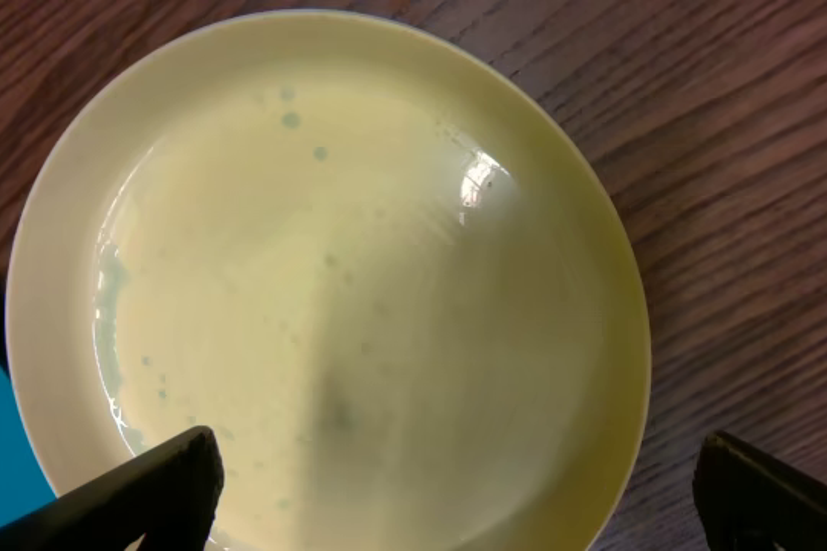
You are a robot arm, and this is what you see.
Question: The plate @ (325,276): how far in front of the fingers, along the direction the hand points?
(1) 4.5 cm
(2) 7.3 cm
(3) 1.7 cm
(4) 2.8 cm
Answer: (2)

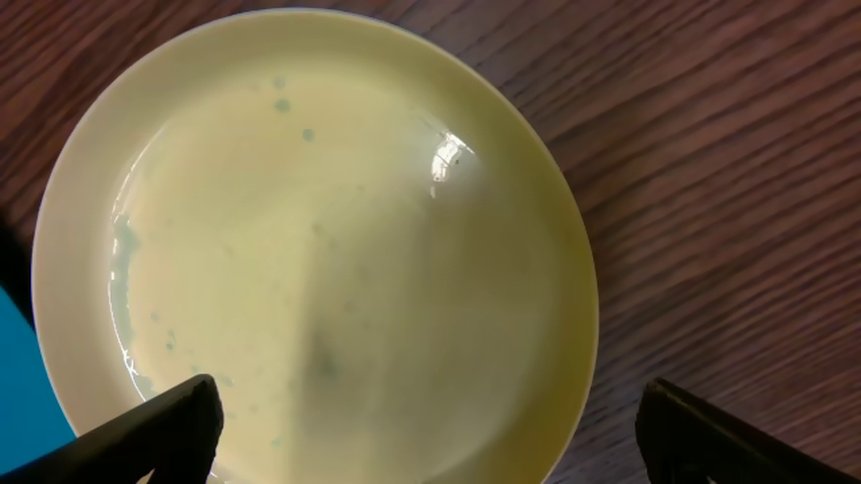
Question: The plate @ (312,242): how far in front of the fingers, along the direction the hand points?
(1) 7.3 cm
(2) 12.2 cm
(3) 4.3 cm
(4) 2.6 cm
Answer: (1)

